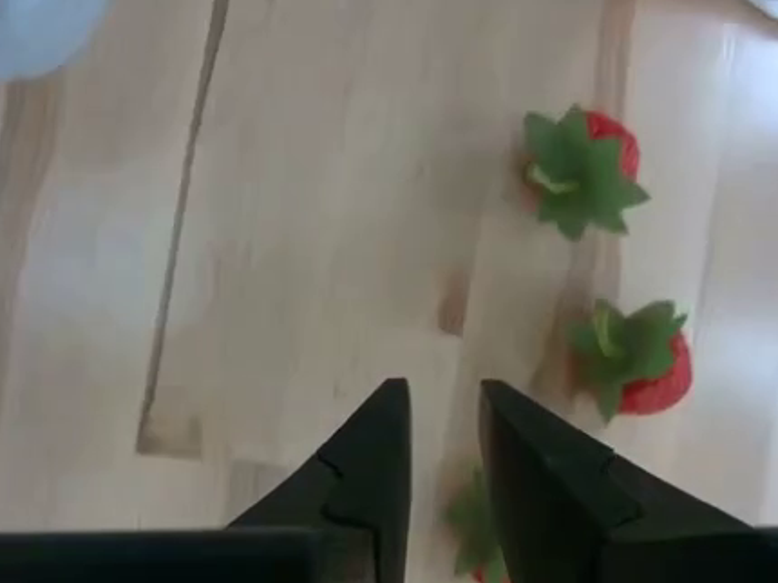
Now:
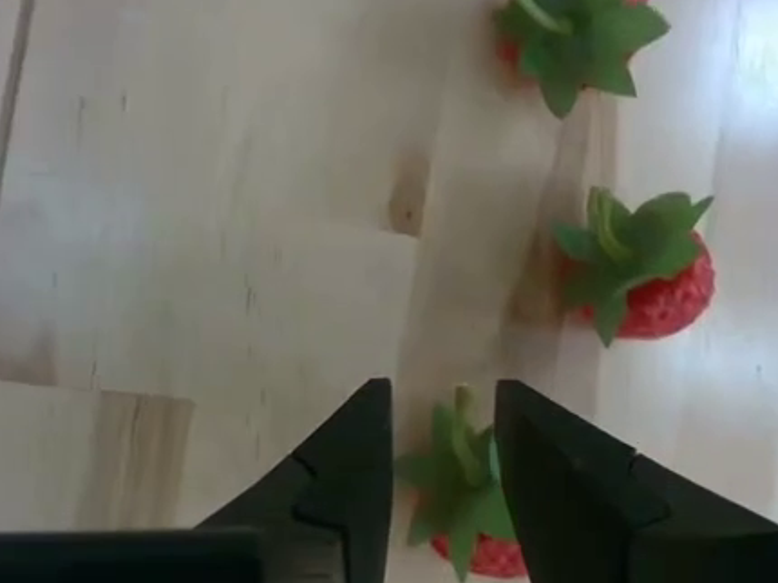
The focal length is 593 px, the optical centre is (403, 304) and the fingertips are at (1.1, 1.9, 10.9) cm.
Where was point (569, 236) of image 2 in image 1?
[578, 331]
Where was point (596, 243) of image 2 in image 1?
[597, 343]
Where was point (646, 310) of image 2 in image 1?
[638, 397]
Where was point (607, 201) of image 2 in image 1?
[605, 311]
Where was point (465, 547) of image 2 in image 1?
[497, 577]
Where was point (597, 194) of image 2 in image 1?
[600, 305]
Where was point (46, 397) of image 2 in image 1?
[196, 466]
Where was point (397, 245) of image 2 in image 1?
[444, 343]
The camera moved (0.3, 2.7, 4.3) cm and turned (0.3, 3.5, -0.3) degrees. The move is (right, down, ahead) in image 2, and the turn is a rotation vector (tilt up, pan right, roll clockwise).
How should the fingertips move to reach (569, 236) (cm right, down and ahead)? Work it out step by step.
Match in image 1: (578, 331)
Lens distortion: small
Corrected for the turn = (578, 331) rotated by (-0.3, -3.5, 0.3) degrees = (539, 334)
Shift in y = 334 - 236 = 98 px
Pixels from centre = 334 - 304 = 30 px
Depth = (focal length * move down - pixels from centre * move ahead) / shift = (593 * 2.7 - 30 * 4.3) / 98 = (1601.1 - 129) / 98 = 1472.1 / 98 = 15.0 cm
Right of the camera = (x - centre x) * depth / focal length = (569 - 403) * 15.0 / 593 = 4.2 cm
Down from the camera = (y - centre y) * depth / focal length = (236 - 304) * 15.0 / 593 = -1.7 cm
From the fingertips = (right, down, depth) - fingertips = (4.2, -1.7, 15.0) - (1.1, 1.9, 10.9) = (3.1, -3.6, 4.1) cm
Is that point where the fingertips would close? no
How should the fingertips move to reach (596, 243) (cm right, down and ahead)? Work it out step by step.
Match in image 1: (597, 343)
Lens distortion: small
Corrected for the turn = (597, 343) rotated by (-0.3, -3.5, 0.3) degrees = (557, 346)
Shift in y = 346 - 243 = 103 px
Pixels from centre = 346 - 304 = 42 px
Depth = (focal length * move down - pixels from centre * move ahead) / shift = (593 * 2.7 - 42 * 4.3) / 103 = (1601.1 - 180.6) / 103 = 1420.5 / 103 = 13.8 cm
Right of the camera = (x - centre x) * depth / focal length = (596 - 403) * 13.8 / 593 = 4.5 cm
Down from the camera = (y - centre y) * depth / focal length = (243 - 304) * 13.8 / 593 = -1.4 cm
From the fingertips = (right, down, depth) - fingertips = (4.5, -1.4, 13.8) - (1.1, 1.9, 10.9) = (3.4, -3.3, 2.9) cm
Is that point where the fingertips would close? no
